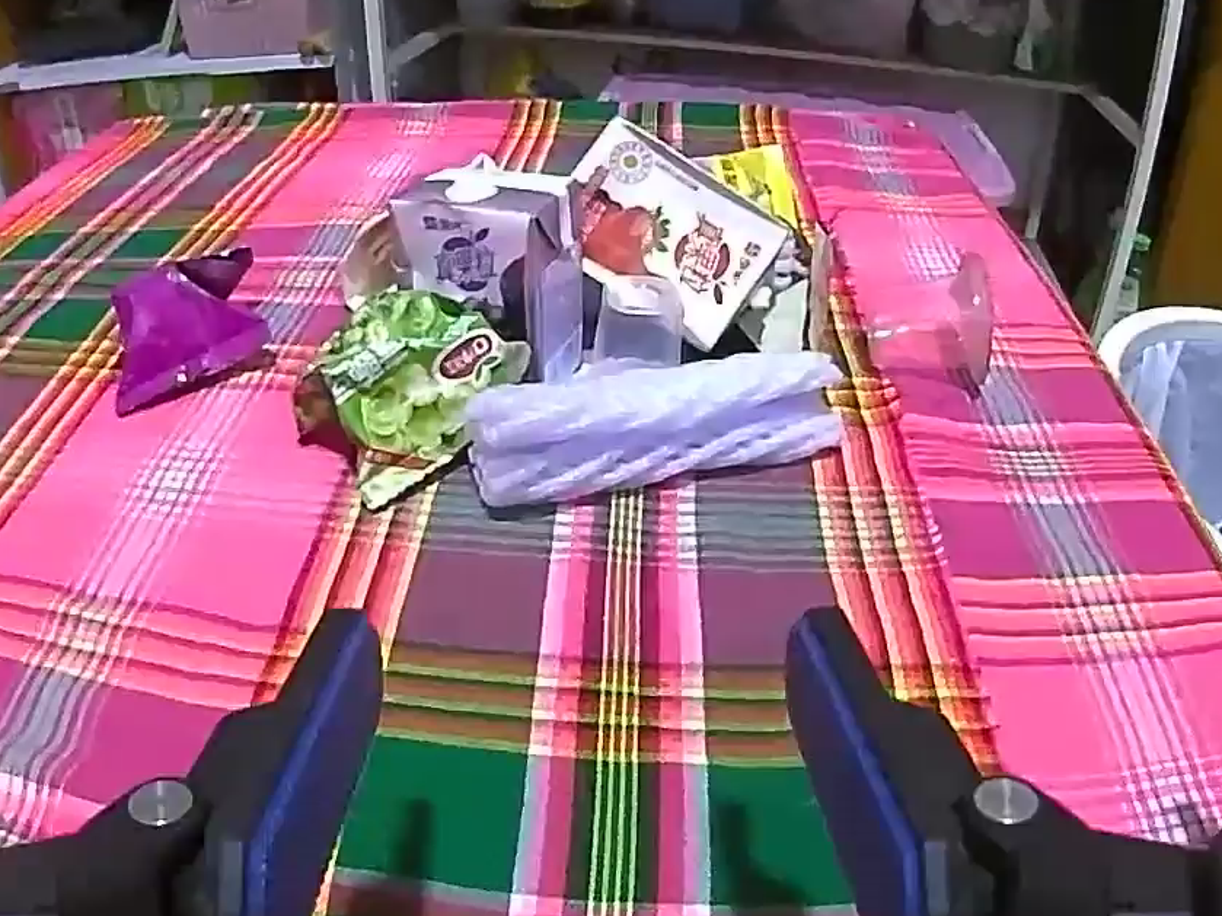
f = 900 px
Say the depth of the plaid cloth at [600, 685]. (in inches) 8.1
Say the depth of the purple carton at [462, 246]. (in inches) 10.7
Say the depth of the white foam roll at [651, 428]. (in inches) 9.9
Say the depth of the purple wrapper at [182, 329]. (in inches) 11.9
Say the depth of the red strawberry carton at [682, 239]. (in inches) 11.8
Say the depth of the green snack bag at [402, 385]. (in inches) 10.3
